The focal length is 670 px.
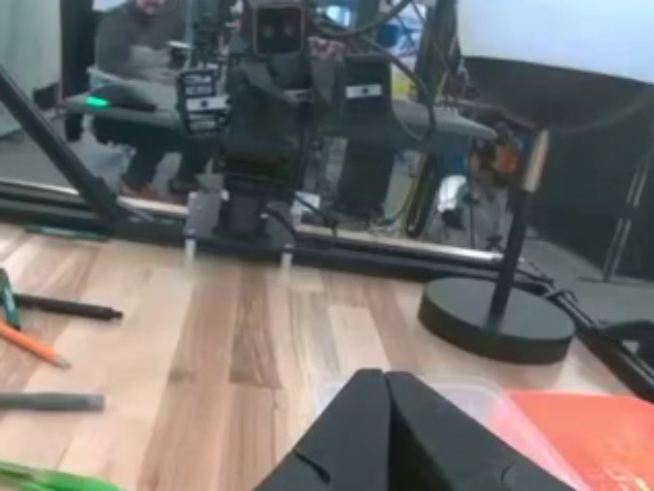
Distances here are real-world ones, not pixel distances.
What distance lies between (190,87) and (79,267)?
212 mm

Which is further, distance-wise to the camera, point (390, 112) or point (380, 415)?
point (390, 112)

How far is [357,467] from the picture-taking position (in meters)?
0.071

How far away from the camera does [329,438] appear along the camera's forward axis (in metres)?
0.078

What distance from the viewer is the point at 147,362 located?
0.488m

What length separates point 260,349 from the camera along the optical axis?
541mm

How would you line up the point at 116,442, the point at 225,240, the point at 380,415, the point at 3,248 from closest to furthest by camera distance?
the point at 380,415, the point at 116,442, the point at 3,248, the point at 225,240

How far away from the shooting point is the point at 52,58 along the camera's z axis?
4.591 m

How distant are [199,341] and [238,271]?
0.179 meters

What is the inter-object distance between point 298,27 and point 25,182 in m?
0.421

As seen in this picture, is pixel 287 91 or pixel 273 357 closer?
pixel 273 357

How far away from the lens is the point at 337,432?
0.080 meters

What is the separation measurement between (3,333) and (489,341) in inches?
15.92

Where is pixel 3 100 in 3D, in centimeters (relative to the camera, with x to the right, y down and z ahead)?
(-33.2, -14.8, 68.7)

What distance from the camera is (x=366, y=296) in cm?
70.9

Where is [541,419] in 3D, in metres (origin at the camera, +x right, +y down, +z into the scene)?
(0.155, 0.126, 0.479)

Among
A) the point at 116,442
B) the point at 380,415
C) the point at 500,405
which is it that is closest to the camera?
the point at 380,415

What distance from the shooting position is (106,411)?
41.8 centimetres

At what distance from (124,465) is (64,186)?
1.710 feet

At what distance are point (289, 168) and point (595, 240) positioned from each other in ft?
12.976

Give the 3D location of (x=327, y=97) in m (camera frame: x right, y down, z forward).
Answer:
(0.000, -0.122, 0.567)

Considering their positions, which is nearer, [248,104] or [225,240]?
[248,104]

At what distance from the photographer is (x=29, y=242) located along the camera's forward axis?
2.226 feet
